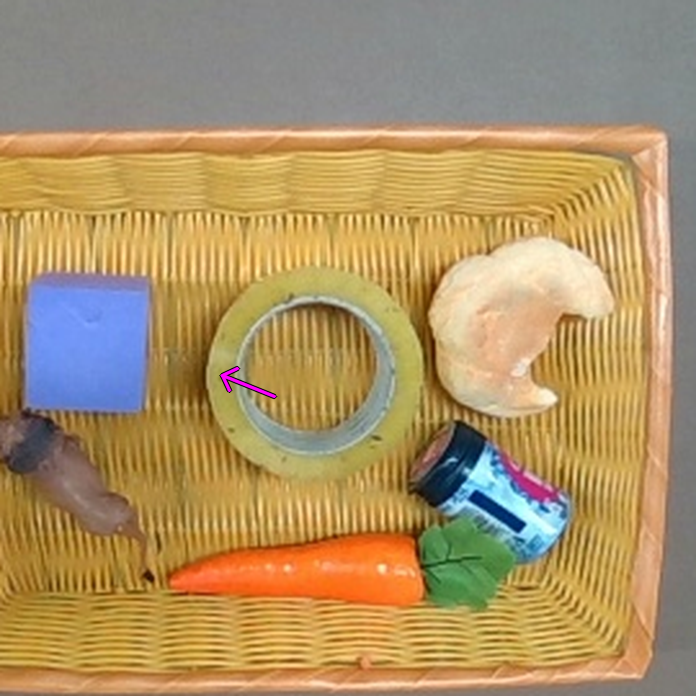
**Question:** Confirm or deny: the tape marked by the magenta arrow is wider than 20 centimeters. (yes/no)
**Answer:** No.

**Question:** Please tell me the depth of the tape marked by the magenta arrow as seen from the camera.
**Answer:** 52 centimeters.

